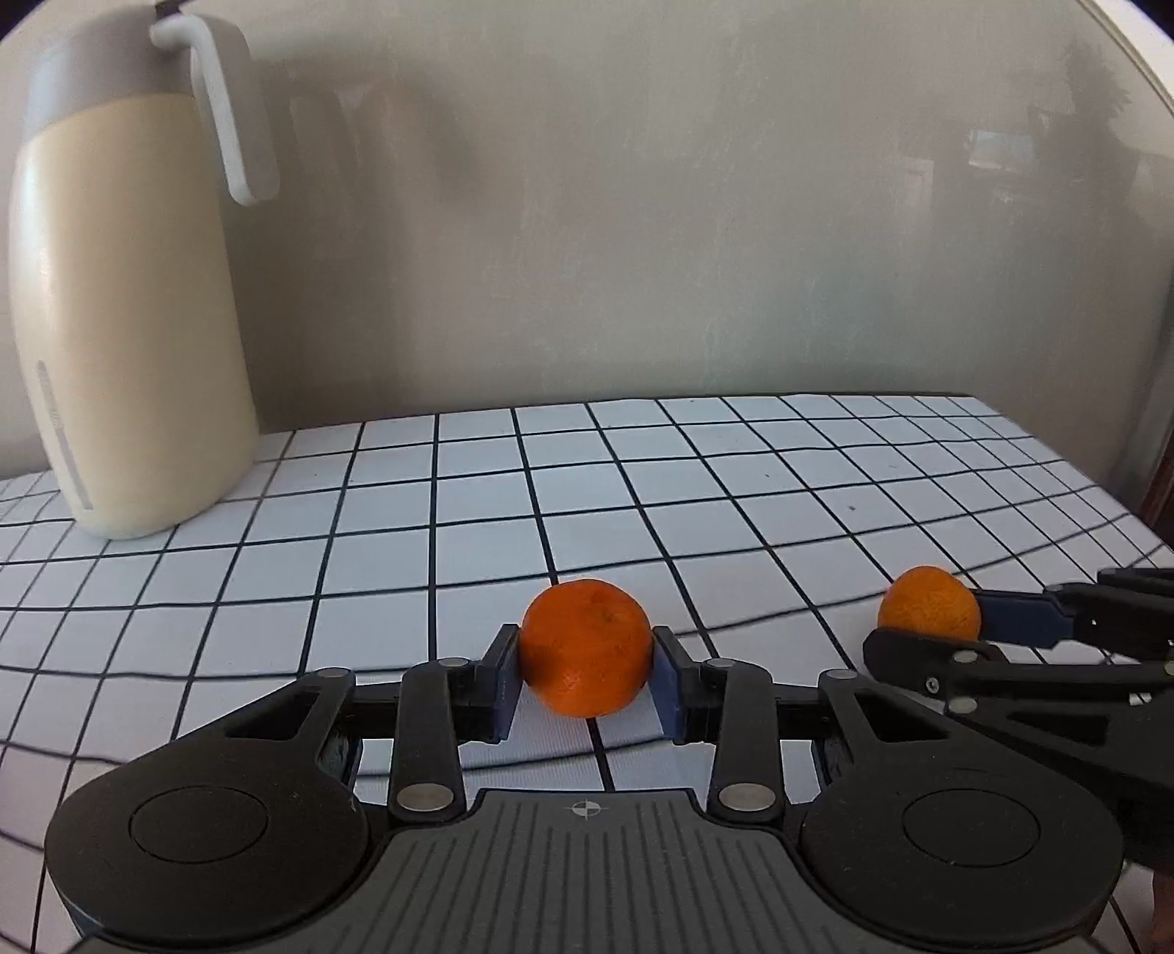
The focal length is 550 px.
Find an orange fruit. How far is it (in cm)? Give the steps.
Location: (585, 641)
Opposite edges: (585, 579), (585, 717)
Size in pixels = 717 - 579 = 138 px
Real size ≈ 3.6 cm
Depth = focal length × real size / size in pixels = 550 × 3.6 / 138 = 14.3 cm
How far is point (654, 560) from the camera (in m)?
0.225
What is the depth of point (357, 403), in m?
0.353
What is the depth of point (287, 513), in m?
0.242
